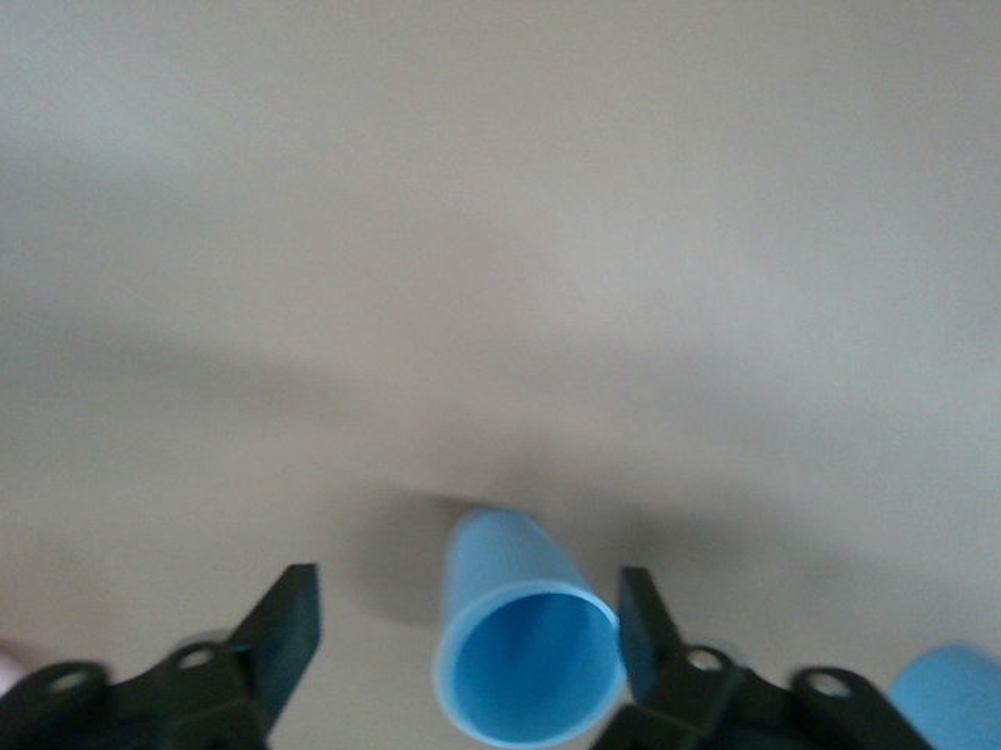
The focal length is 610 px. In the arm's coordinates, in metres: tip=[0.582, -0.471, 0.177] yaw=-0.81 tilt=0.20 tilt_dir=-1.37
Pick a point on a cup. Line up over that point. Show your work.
Cup: pixel (554, 680)
Going straight down, the gripper lands at: (432, 436)
Error right in the picture ~ 0.045 m
Error up in the picture ~ -0.092 m
Picture right, in the arm's axes = (cos(yaw), sin(yaw)) = (cos(-0.81), sin(-0.81)) = (0.689, -0.724)
Picture up, in the arm's axes = (-sin(yaw), cos(yaw)) = (0.724, 0.689)
Move = error right * picture right + error up * picture up = 0.045 * (0.689, -0.724) + (-0.092) * (0.724, 0.689) = (-0.036, -0.096) m
Target = tip + move = (0.582, -0.471) + (-0.036, -0.096) = (0.546, -0.567) m
Length of the move = sqrt((-0.036)**2 + (-0.096)**2) = 0.103 m
Lined up to begin with (within 0.02 m)? 0.103 >= 0.02, so no
